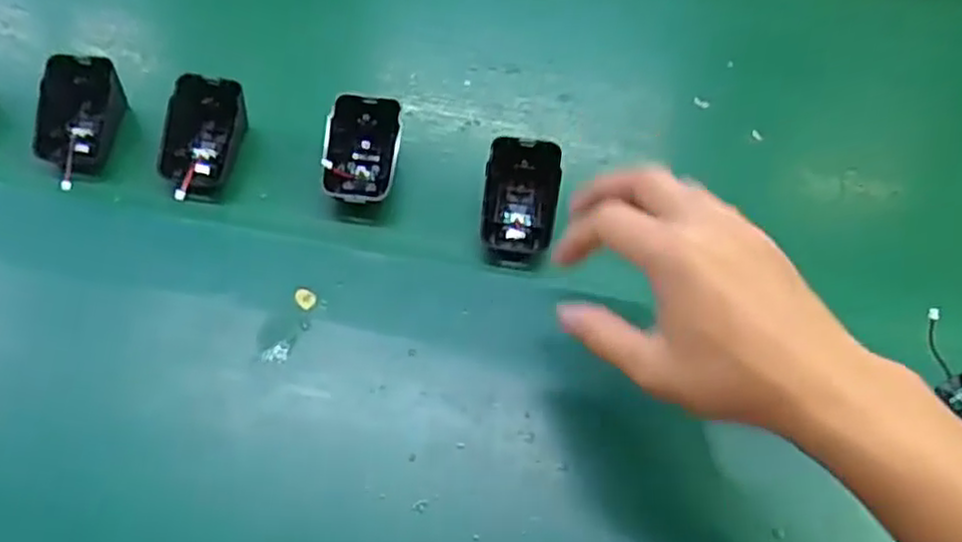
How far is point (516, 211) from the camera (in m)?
0.424
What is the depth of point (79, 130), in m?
0.441
